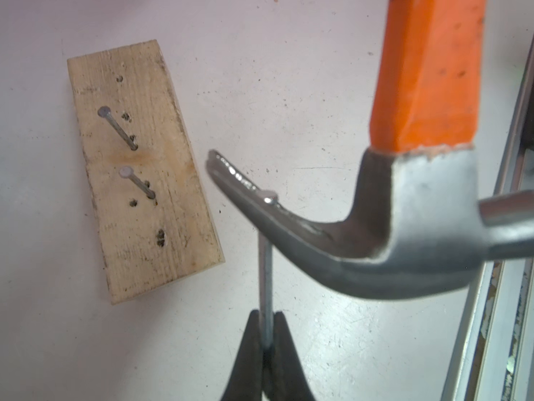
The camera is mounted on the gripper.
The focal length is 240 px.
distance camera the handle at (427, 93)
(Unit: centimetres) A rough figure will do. It's about 5cm away.
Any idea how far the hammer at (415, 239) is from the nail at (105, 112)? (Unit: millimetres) About 177mm apart.
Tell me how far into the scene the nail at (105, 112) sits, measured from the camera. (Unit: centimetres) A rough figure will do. About 15cm from the camera.
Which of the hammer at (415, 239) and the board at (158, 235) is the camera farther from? I think the board.
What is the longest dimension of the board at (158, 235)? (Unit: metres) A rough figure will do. Somewhere around 0.20m.
